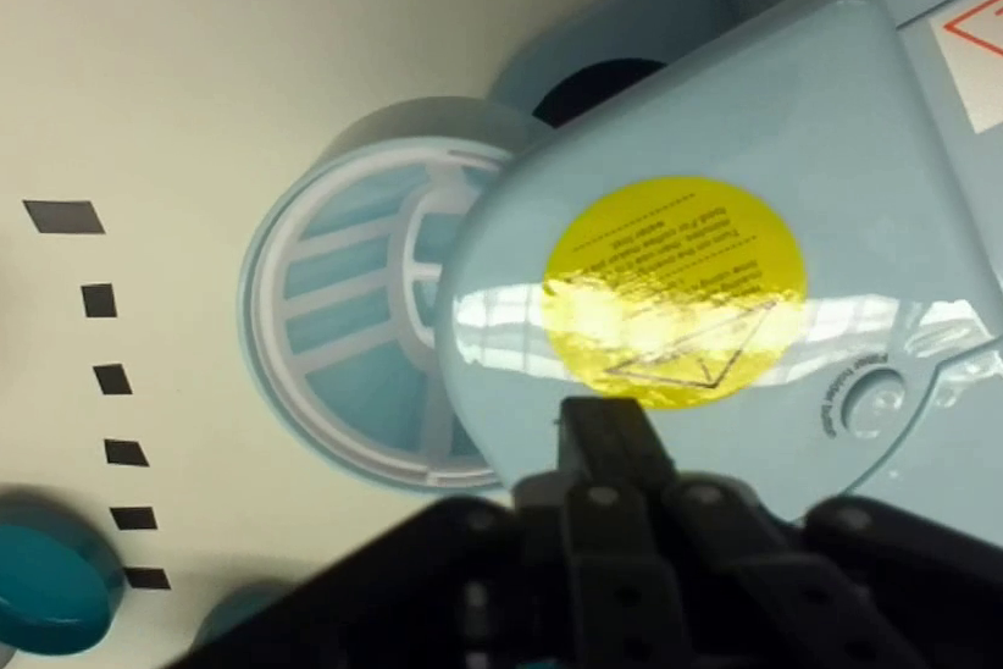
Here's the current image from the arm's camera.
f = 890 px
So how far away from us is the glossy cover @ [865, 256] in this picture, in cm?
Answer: It's 21.4 centimetres away.
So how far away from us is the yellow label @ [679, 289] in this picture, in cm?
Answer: It's 22.3 centimetres away.
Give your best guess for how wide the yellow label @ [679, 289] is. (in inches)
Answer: That'd be about 2.5 inches.
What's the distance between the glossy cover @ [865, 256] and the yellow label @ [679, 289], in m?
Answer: Just about 0.044 metres.
